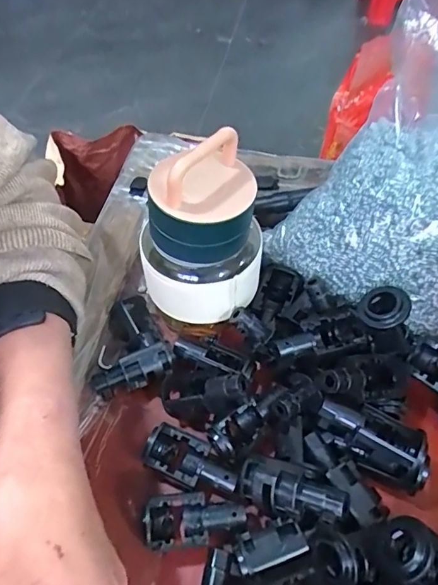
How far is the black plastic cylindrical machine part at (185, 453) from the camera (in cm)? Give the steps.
Opposite edges: (146, 441), (236, 486)
Real size ≈ 5.7 cm
Apparent size = sqrt((236 - 146)^2 + (486 - 441)^2) = 101 px
Focal length ≈ 450 px
Depth = focal length * real size / apparent size = 450 * 5.7 / 101 = 25.4 cm
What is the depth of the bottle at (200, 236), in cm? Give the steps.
Opposite edges: (197, 144), (214, 324)
Real size ≈ 10.9 cm
Apparent size = sqrt((214 - 197)^2 + (324 - 144)^2) = 181 px
Depth = focal length * real size / apparent size = 450 * 10.9 / 181 = 27.1 cm
